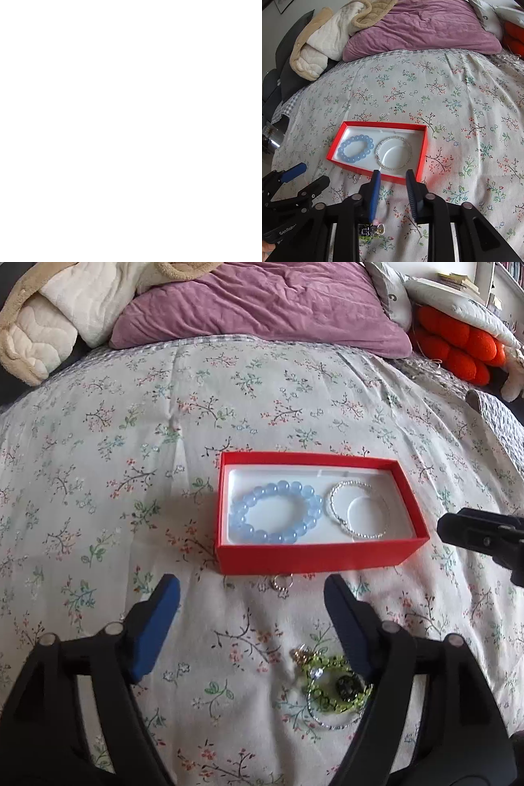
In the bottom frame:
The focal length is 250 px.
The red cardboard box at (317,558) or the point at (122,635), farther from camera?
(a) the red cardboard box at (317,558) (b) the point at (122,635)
(a)

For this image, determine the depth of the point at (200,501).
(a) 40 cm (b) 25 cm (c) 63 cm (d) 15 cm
(b)

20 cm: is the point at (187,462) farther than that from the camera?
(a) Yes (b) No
(a)

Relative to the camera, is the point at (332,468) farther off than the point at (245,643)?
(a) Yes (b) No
(a)

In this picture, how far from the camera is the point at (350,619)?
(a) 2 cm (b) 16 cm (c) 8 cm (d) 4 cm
(c)

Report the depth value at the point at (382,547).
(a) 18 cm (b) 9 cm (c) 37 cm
(a)

